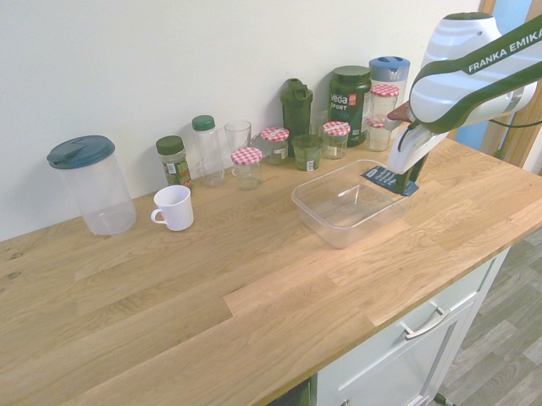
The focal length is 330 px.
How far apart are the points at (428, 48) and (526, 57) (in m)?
0.214
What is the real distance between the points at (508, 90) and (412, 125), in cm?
19.7
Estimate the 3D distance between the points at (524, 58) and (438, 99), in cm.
10.2
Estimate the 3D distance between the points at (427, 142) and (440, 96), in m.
0.205
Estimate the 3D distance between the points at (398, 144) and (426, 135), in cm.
6.4
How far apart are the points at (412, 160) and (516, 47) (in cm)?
27.8
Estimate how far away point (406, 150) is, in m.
0.586
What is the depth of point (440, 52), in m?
0.518
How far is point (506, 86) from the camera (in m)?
0.376
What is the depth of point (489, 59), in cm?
38.0
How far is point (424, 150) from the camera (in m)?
0.643
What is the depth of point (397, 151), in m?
0.598
